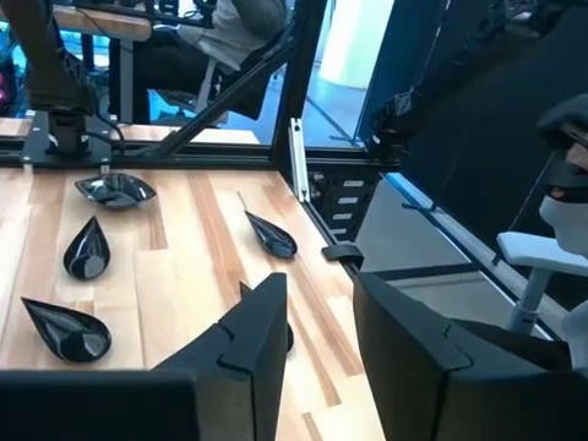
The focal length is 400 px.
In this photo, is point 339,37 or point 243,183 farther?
point 339,37

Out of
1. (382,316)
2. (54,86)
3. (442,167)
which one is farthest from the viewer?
(442,167)

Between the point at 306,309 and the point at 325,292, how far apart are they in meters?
0.043

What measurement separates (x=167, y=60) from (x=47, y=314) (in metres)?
1.915

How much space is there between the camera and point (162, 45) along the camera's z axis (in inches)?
78.33

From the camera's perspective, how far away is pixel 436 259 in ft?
7.037

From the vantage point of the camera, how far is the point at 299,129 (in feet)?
2.342

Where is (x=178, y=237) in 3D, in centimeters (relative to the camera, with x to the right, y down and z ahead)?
(-15.9, 2.3, 54.0)

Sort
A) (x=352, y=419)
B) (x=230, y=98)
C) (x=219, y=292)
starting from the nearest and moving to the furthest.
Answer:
(x=352, y=419) < (x=219, y=292) < (x=230, y=98)

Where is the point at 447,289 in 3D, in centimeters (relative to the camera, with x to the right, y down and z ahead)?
(75.2, 33.9, 194.8)

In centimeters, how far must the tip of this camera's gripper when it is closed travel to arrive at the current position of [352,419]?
31.4

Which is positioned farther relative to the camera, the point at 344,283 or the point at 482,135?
the point at 482,135

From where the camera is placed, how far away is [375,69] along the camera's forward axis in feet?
9.690

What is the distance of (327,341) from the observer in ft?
1.458

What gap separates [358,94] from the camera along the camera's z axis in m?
3.765

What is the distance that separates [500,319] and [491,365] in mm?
2063

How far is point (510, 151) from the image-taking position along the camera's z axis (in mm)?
2082

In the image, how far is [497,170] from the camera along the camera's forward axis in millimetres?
2150

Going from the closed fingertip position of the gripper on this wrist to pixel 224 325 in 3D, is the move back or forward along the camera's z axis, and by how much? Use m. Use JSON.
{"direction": "back", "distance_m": 0.036}

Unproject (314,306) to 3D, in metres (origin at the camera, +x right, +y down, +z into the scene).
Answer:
(0.024, 0.105, 0.485)

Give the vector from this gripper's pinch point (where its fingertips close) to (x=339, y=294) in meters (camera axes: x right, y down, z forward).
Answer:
(0.051, 0.075, 0.402)

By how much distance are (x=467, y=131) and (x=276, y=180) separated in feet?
6.308

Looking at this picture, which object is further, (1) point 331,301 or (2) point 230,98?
(2) point 230,98

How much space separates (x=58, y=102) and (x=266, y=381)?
0.611 m

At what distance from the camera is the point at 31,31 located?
44.2 cm

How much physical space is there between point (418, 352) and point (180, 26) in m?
2.239

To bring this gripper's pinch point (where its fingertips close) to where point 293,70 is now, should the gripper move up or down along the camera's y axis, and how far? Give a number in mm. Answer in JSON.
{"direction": "up", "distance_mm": 270}
